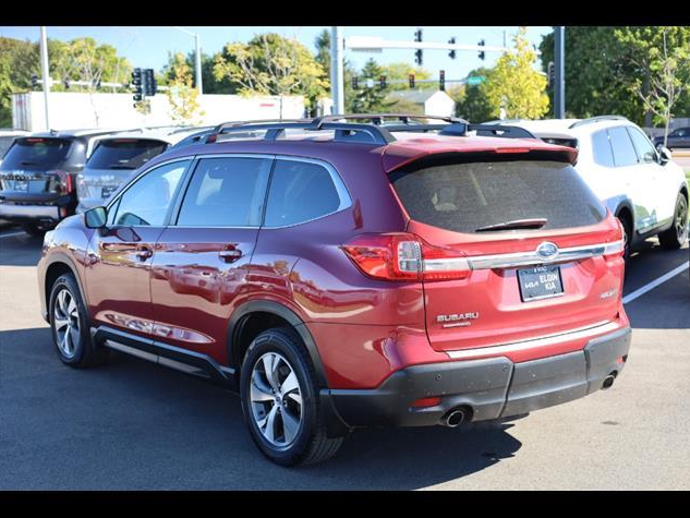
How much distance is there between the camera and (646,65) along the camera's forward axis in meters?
42.8

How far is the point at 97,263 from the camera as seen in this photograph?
6.84 meters

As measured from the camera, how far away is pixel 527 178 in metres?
5.01

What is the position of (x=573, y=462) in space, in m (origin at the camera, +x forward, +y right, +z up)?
(5.06, 1.25, -1.12)

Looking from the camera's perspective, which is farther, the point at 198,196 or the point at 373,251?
the point at 198,196

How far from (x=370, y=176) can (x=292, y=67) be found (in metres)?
37.1

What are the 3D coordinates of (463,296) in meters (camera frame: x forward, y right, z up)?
(4.53, 0.58, -0.18)

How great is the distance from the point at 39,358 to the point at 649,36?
130 ft

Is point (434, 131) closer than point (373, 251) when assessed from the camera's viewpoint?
No

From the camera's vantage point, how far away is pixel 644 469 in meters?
4.93

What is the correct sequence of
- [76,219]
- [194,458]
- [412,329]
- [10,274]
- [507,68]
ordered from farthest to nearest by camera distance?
[507,68], [10,274], [76,219], [194,458], [412,329]

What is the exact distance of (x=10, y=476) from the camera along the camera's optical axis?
5.06m

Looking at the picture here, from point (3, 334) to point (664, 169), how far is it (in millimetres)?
8205

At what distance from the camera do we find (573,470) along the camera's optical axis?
4.95m

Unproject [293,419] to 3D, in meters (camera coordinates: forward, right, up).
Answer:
(5.04, -0.28, -0.87)

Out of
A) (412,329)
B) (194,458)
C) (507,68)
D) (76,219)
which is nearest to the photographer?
(412,329)

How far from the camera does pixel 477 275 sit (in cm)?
457

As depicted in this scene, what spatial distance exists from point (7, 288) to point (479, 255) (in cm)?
846

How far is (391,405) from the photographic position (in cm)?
449

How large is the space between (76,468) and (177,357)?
1075 mm

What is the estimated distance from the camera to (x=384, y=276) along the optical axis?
177 inches

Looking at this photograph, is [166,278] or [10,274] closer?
[166,278]

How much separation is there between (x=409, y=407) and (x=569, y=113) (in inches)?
2114
